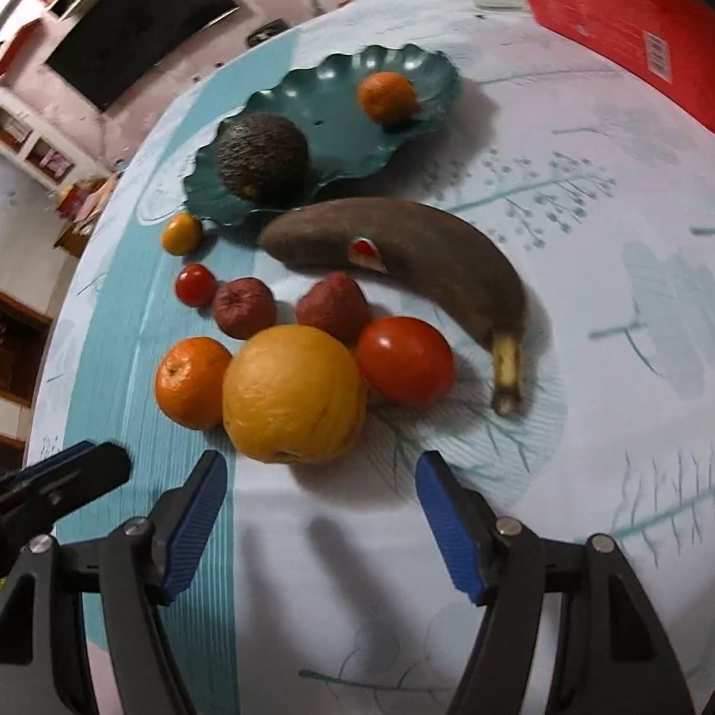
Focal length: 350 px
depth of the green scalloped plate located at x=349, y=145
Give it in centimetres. Roughly 21.0 cm.
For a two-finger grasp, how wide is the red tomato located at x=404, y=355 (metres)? Roughly 0.034 m.
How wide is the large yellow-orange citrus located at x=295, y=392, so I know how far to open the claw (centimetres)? Roughly 4.9 cm.
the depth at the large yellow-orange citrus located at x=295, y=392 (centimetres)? Roughly 10.9 cm.
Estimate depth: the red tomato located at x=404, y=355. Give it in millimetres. Roughly 115 mm.
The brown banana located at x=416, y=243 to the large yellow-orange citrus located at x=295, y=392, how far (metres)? Roughly 0.072 m.
